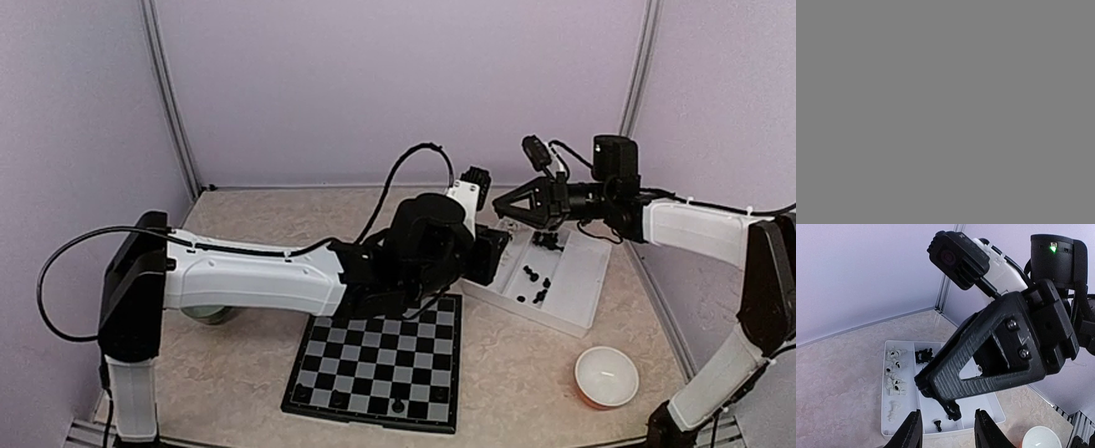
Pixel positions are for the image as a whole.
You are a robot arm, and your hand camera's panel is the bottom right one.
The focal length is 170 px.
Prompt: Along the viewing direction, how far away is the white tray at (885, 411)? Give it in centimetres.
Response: 32 centimeters.

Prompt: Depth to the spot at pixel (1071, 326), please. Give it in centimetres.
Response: 10 centimeters.

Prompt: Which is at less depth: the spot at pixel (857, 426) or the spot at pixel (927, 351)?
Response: The spot at pixel (857, 426).

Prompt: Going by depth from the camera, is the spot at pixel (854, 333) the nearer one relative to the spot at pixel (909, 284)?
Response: Yep.

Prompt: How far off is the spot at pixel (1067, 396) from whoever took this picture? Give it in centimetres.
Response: 44 centimeters.

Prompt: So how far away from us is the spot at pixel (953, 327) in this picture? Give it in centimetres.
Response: 64 centimeters.

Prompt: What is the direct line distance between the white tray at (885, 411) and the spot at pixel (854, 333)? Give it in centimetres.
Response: 29 centimeters.

